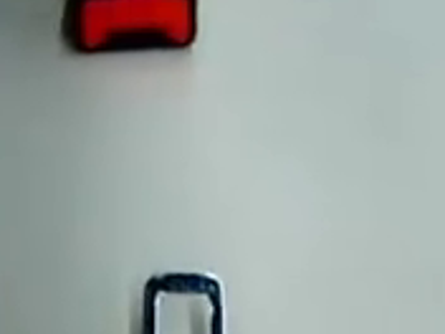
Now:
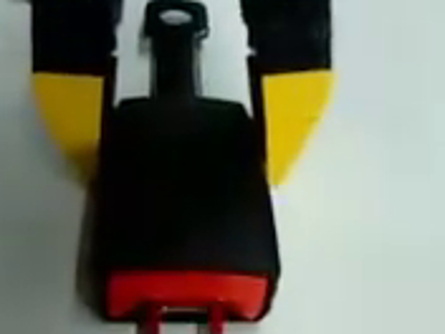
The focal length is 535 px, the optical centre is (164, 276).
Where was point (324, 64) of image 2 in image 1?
out of view
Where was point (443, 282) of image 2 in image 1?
[337, 32]
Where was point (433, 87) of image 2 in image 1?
out of view
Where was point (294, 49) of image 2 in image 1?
out of view
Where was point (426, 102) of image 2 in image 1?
out of view
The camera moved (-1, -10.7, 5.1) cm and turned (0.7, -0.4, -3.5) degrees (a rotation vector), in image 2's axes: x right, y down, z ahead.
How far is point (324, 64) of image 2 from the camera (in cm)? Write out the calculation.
In image 1: out of view, so can't triangulate
Depth by eye: about 13.7 cm
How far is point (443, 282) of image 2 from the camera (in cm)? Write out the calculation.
In image 1: (337, 32)
Lens distortion: too large to triangulate
Depth by eye: about 17.0 cm
